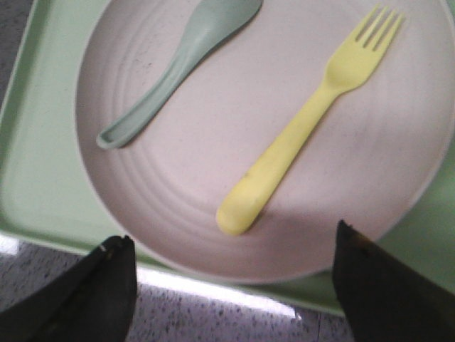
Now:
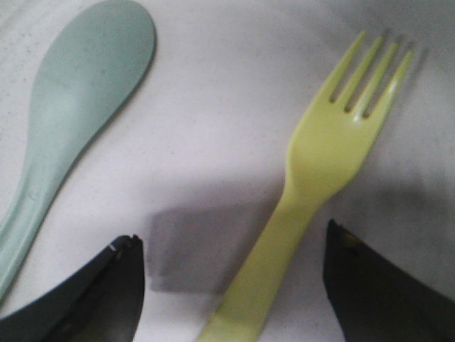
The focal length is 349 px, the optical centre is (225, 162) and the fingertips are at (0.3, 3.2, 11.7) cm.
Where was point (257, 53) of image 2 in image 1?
[318, 14]
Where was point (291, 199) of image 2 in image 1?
[323, 91]
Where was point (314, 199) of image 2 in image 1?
[337, 91]
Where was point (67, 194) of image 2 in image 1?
[191, 79]
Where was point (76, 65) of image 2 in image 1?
[221, 1]
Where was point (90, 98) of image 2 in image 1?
[223, 20]
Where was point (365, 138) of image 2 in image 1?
[373, 62]
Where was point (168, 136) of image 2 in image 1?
[257, 53]
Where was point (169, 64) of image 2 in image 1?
[267, 14]
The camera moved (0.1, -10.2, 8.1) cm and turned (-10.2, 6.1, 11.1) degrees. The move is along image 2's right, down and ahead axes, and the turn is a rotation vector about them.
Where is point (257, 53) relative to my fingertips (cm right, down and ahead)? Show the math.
Match in image 1: (318, 14)
Lens distortion: small
With the camera's turn undone = (318, 14) rotated by (10.2, -6.1, -11.1) degrees = (248, -76)
Shift in y = -76 - 53 = -129 px
Pixels from centre = -76 - 162 = -238 px
Depth = (focal length * move down - pixels from centre * move ahead) / shift = (349 * (-10.2) - (-238) * 8.1) / (-129) = (-3559.8 - (-1927.8)) / (-129) = -1632 / (-129) = 12.7 cm
Right of the camera = (x - centre x) * depth / focal length = (257 - 225) * 12.7 / 349 = 1.2 cm
Down from the camera = (y - centre y) * depth / focal length = (53 - 162) * 12.7 / 349 = -4.0 cm
Offset = (right, down, depth) - fingertips = (1.2, -4.0, 12.7) - (0.3, 3.2, 11.7) = (0.9, -7.2, 1.0) cm
Between the fingers? no
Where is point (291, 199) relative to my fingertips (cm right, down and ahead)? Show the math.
Match in image 1: (323, 91)
Lens distortion: small
With the camera's turn undone = (323, 91) rotated by (10.2, -6.1, -11.1) degrees = (267, 11)
Shift in y = 11 - 199 = -188 px
Pixels from centre = 11 - 162 = -151 px
Depth = (focal length * move down - pixels from centre * move ahead) / shift = (349 * (-10.2) - (-151) * 8.1) / (-188) = (-3559.8 - (-1223.1)) / (-188) = -2336.7 / (-188) = 12.4 cm
Right of the camera = (x - centre x) * depth / focal length = (291 - 225) * 12.4 / 349 = 2.3 cm
Down from the camera = (y - centre y) * depth / focal length = (199 - 162) * 12.4 / 349 = 1.3 cm
Offset = (right, down, depth) - fingertips = (2.3, 1.3, 12.4) - (0.3, 3.2, 11.7) = (2.0, -1.9, 0.7) cm
Between the fingers? maybe
